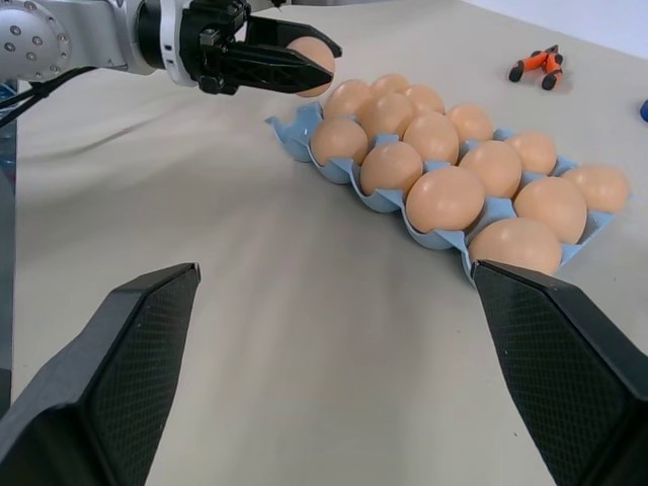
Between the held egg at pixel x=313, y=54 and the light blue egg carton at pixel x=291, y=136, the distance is 73 mm.
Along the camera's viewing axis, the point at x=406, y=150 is 268 mm out.
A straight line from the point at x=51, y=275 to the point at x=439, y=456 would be 237 mm long.
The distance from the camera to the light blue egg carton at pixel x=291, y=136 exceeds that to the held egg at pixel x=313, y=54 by 57 mm.
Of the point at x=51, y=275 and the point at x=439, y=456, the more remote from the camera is the point at x=51, y=275.
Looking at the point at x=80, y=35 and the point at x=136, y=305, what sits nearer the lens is the point at x=136, y=305.
